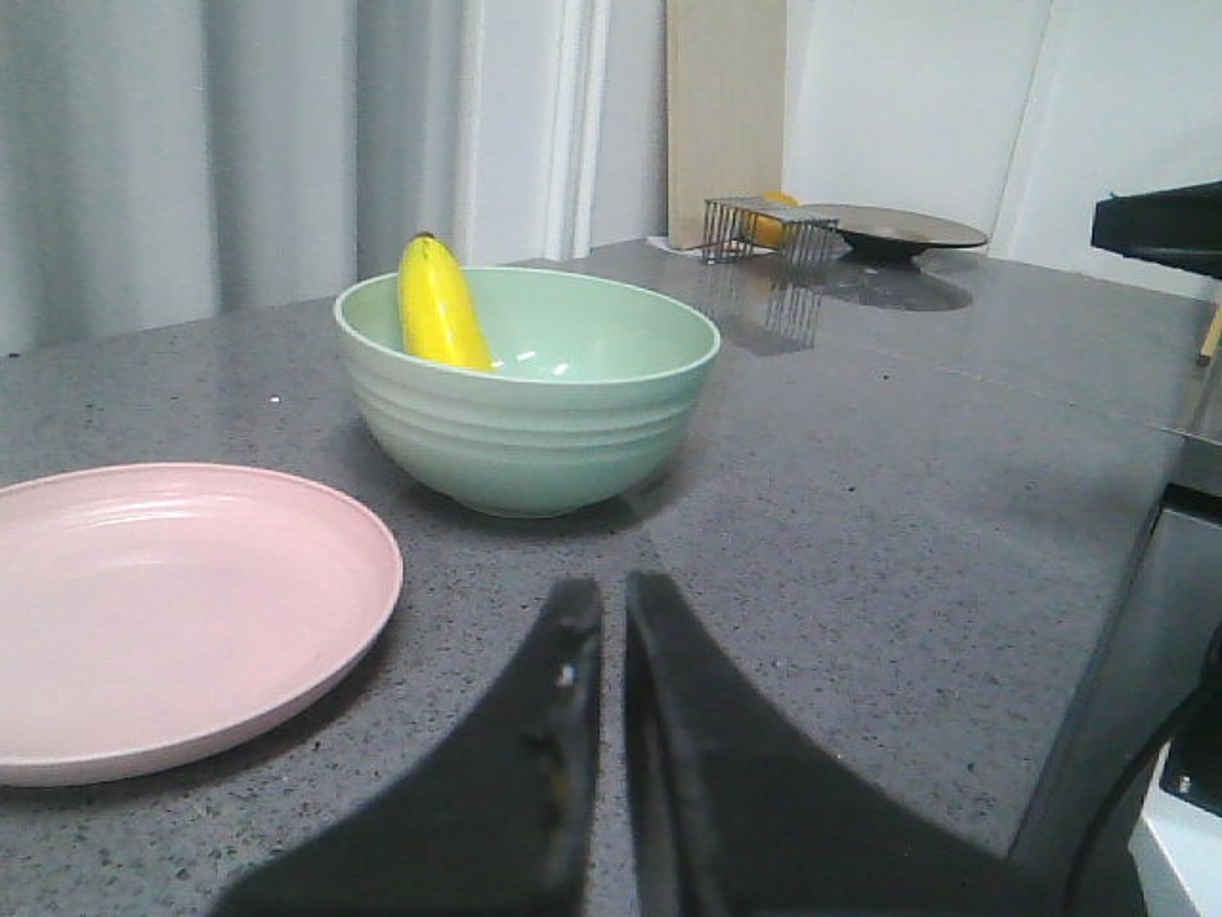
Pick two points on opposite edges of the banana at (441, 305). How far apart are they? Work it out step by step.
True span ≈ 3.9 cm
Edge pixels: (401, 318), (470, 296)
Span in the image = √((470 − 401)² + (318 − 296)²) = 72 px
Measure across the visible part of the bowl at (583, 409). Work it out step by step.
True span ≈ 16.1 cm
Edge pixels: (356, 392), (699, 392)
Span in the image = 699 − 356 = 343 px
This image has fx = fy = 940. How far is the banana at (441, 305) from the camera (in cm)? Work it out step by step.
Distance from the camera = focal length × true span / span in the image = 940 × 3.9 / 72 = 50.9 cm
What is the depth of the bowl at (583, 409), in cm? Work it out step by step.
Distance from the camera = focal length × true span / span in the image = 940 × 16.1 / 343 = 44.1 cm
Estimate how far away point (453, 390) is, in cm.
39.8
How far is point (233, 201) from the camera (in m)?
0.743
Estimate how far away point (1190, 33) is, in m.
1.140
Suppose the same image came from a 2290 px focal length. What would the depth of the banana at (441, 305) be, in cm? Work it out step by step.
Distance from the camera = focal length × true span / span in the image = 2290 × 3.9 / 72 = 124.0 cm
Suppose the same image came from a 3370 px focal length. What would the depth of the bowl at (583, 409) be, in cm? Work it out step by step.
Distance from the camera = focal length × true span / span in the image = 3370 × 16.1 / 343 = 158.2 cm
